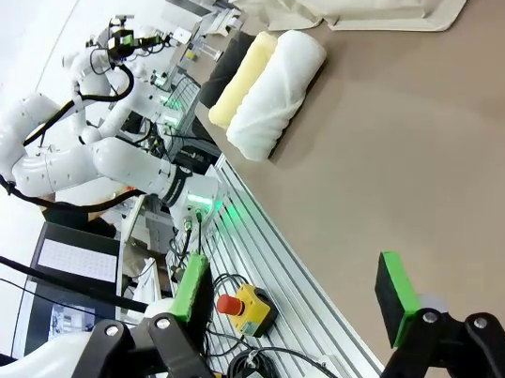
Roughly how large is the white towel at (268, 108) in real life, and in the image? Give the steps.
Actual size ≈ 20.8 cm
Opposite edges: (242, 153), (310, 36)
Size in the image = √((310 - 242)² + (153 - 36)²) = 135 px
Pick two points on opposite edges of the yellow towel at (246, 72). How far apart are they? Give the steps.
Actual size ≈ 20.6 cm
Opposite edges: (215, 124), (270, 35)
Size in the image = √((270 - 215)² + (124 - 35)²) = 105 px
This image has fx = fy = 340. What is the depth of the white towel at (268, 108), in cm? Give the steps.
Depth = focal length × actual size / size in the image = 340 × 20.8 / 135 = 52.4 cm
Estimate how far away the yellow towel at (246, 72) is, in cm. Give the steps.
Depth = focal length × actual size / size in the image = 340 × 20.6 / 105 = 66.7 cm
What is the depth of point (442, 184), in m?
0.29
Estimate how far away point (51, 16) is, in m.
3.60
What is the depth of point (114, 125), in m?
1.75
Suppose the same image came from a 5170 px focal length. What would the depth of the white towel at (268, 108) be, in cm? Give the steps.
Depth = focal length × actual size / size in the image = 5170 × 20.8 / 135 = 796.6 cm
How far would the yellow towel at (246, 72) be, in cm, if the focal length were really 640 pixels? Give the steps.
Depth = focal length × actual size / size in the image = 640 × 20.6 / 105 = 125.6 cm
